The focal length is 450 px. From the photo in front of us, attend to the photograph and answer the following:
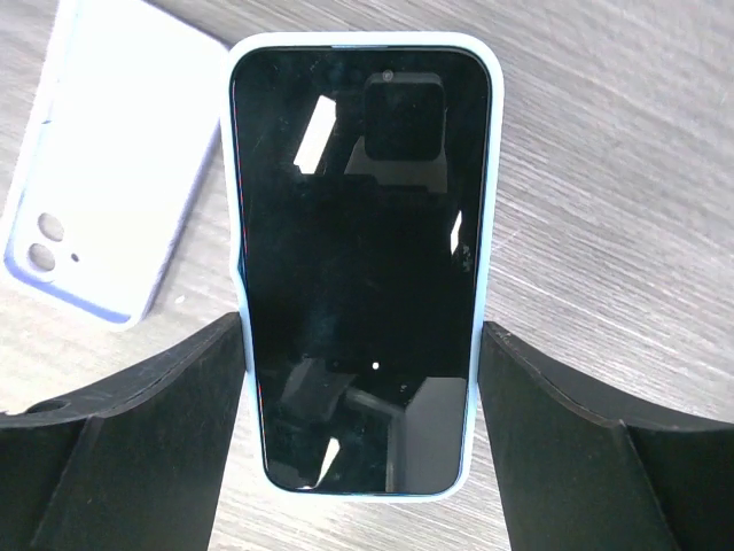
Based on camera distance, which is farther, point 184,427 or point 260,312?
point 260,312

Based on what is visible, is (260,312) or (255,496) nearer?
(260,312)

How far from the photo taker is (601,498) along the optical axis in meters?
0.068

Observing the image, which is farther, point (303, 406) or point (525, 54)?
point (525, 54)

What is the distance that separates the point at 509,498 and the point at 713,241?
19.1cm

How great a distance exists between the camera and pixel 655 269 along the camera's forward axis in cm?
22.6

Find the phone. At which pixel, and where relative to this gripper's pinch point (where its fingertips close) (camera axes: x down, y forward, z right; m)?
[361, 264], offset (-0.021, -0.016, 0.001)

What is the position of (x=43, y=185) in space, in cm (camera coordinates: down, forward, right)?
(-4.4, 22.0, -16.1)

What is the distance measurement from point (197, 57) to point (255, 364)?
145 mm

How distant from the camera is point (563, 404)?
3.17 inches

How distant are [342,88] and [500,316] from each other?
0.512 ft

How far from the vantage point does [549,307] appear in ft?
0.764

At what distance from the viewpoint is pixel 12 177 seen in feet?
0.719

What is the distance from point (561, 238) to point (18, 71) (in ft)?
0.884

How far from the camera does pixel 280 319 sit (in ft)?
0.455

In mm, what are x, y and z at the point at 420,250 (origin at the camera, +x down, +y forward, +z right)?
(-7, 133, 15)

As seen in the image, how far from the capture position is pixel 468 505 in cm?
26.8

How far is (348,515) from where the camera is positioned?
27.2 cm
